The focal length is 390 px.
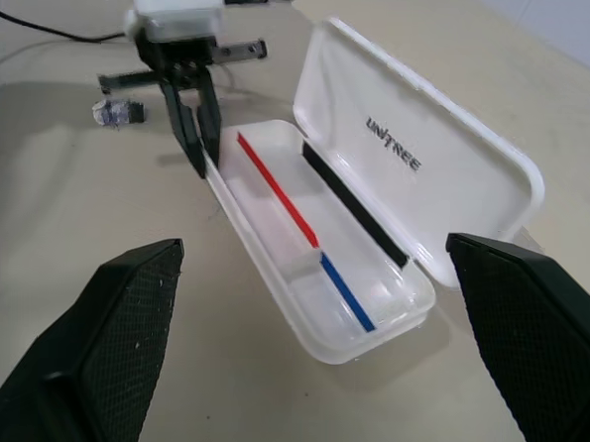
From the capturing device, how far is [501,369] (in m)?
0.078

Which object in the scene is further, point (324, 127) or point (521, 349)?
point (324, 127)

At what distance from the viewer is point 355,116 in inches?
11.58

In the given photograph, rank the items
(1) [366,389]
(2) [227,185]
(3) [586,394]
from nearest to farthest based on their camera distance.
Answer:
(3) [586,394] → (1) [366,389] → (2) [227,185]

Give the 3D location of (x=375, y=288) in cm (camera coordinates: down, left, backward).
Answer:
(4.5, -5.3, -25.9)

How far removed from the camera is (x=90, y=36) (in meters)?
0.377

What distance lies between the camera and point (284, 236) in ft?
0.906

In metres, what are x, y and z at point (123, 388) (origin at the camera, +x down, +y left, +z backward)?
(0.029, 0.030, -0.066)

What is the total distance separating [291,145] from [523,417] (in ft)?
0.954

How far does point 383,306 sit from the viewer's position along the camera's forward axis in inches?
9.82

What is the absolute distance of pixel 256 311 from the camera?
0.740 ft

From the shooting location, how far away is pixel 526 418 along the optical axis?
7.1 cm

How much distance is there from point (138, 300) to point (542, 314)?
7.2 centimetres

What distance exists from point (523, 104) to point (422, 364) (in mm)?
387

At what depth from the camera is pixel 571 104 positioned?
486mm

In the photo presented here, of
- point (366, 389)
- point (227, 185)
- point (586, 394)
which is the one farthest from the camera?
point (227, 185)

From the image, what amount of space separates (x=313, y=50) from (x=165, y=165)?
0.493ft

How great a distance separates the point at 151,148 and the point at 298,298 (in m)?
0.163

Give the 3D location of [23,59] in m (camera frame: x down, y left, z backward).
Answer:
(-0.148, 0.249, -0.345)

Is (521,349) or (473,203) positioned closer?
(521,349)

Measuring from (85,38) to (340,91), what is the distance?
264 mm

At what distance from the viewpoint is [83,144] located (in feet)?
0.954

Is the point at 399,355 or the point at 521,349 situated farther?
the point at 399,355
